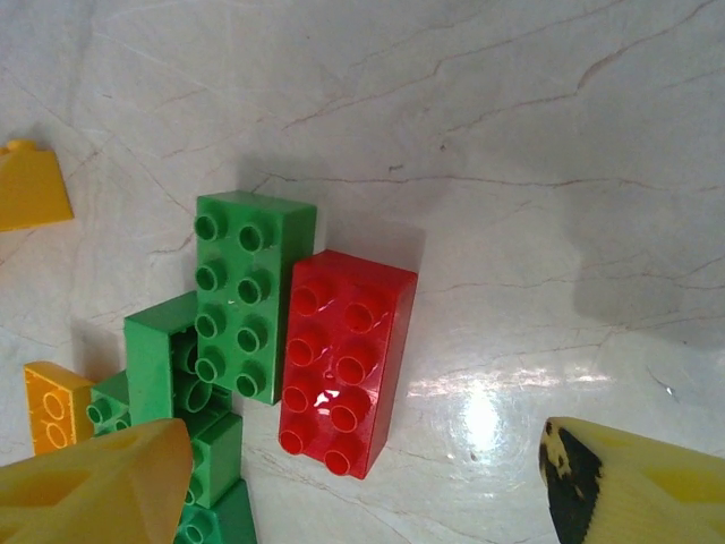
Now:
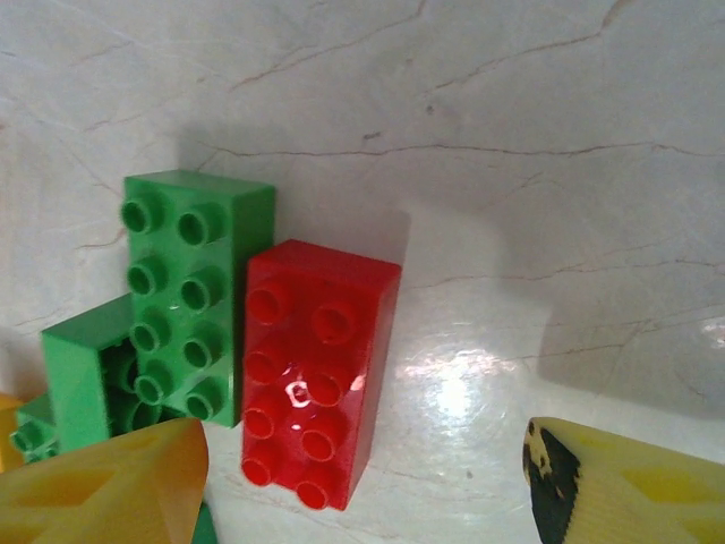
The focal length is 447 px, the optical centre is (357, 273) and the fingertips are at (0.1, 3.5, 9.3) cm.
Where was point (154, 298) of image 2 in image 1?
[216, 294]
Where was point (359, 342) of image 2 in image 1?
[380, 333]
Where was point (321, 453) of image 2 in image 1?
[345, 426]
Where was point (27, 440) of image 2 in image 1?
[100, 413]
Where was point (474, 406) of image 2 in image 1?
[476, 394]
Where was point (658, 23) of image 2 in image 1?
[620, 86]
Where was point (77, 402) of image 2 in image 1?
[148, 378]
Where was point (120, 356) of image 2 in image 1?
[184, 341]
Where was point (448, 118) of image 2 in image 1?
[456, 155]
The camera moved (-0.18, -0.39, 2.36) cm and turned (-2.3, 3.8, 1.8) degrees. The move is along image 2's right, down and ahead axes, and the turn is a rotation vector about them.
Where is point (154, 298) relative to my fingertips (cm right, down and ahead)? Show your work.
Match in image 1: (216, 294)
Lens distortion: small
With the camera's turn undone = (216, 294) rotated by (2.3, -3.8, -1.8) degrees = (183, 281)
Parallax in x = 183 - 154 = 29 px
Pixels from centre = 183 - 357 = -174 px
Depth = (focal length * move right - pixels from centre * move ahead) / parallax = (447 * (-0.18) - (-174) * 2.36) / 29 = (-80.46 - (-410.64)) / 29 = 330.18 / 29 = 11.4 cm
Right of the camera = (x - centre x) * depth / focal length = (154 - 357) * 11.4 / 447 = -5.2 cm
Down from the camera = (y - centre y) * depth / focal length = (298 - 273) * 11.4 / 447 = 0.6 cm
Offset = (right, down, depth) - fingertips = (-5.2, 0.6, 11.4) - (0.1, 3.5, 9.3) = (-5.3, -2.9, 2.1) cm
If I closed now, would that point be between the fingertips? no
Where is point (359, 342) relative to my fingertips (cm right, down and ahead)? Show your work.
Match in image 1: (380, 333)
Lens distortion: small
With the camera's turn undone = (380, 333) rotated by (2.3, -3.8, -1.8) degrees = (352, 314)
Parallax in y = 314 - 342 = -28 px
Pixels from centre = 314 - 273 = 41 px
Depth = (focal length * move down - pixels from centre * move ahead) / parallax = (447 * (-0.39) - 41 * 2.36) / (-28) = (-174.33 - 96.76) / (-28) = -271.09 / (-28) = 9.7 cm
Right of the camera = (x - centre x) * depth / focal length = (359 - 357) * 9.7 / 447 = 0.0 cm
Down from the camera = (y - centre y) * depth / focal length = (342 - 273) * 9.7 / 447 = 1.5 cm
Offset = (right, down, depth) - fingertips = (0.0, 1.5, 9.7) - (0.1, 3.5, 9.3) = (-0.1, -2.0, 0.4) cm
If I closed now, would that point be between the fingertips? maybe
